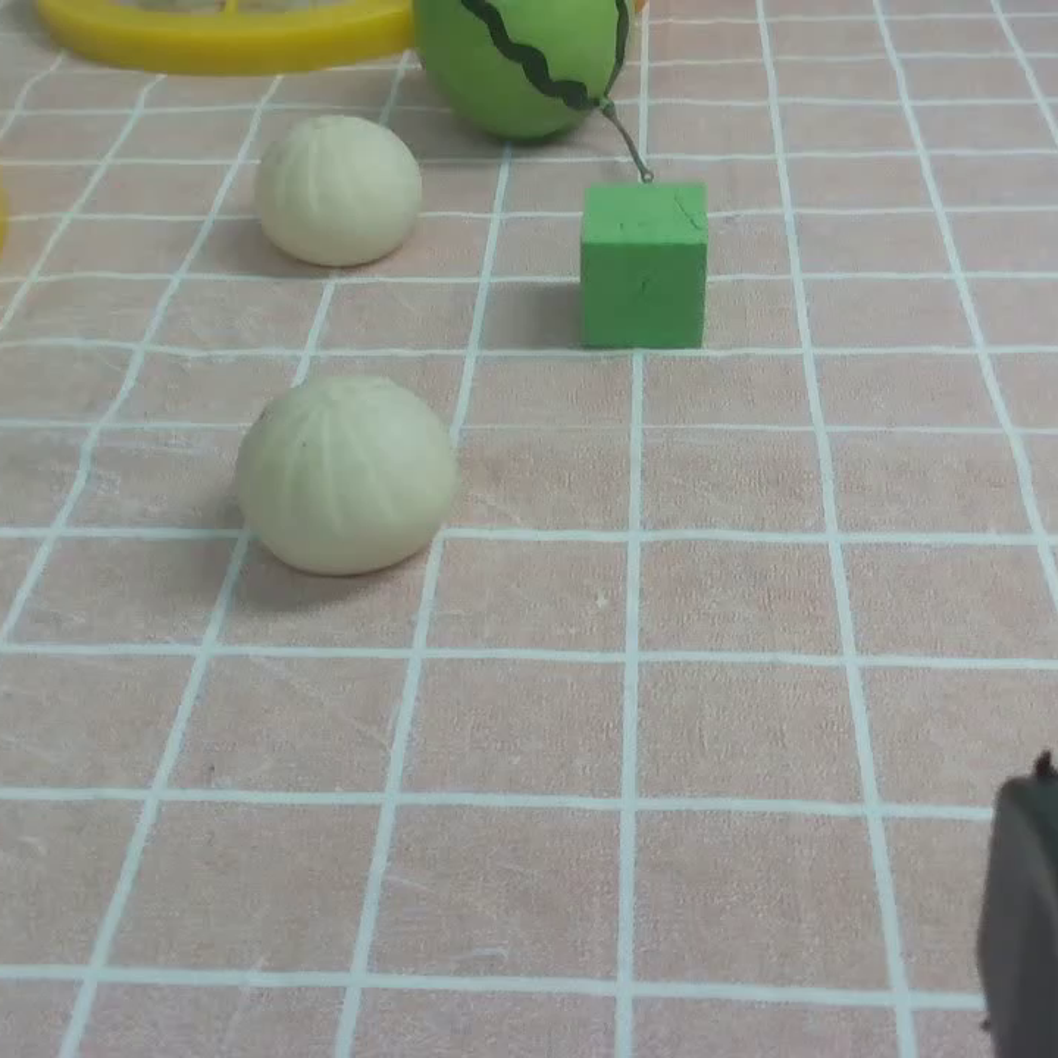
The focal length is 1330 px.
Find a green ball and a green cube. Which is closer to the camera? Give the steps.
Green ball: pixel (520, 60), depth ≈ 45.1 cm
Green cube: pixel (644, 265), depth ≈ 38.1 cm
Depths: 38.1 < 45.1
Closer to the camera: green cube
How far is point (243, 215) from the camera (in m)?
0.470
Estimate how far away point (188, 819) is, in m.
0.280
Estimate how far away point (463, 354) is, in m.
0.401
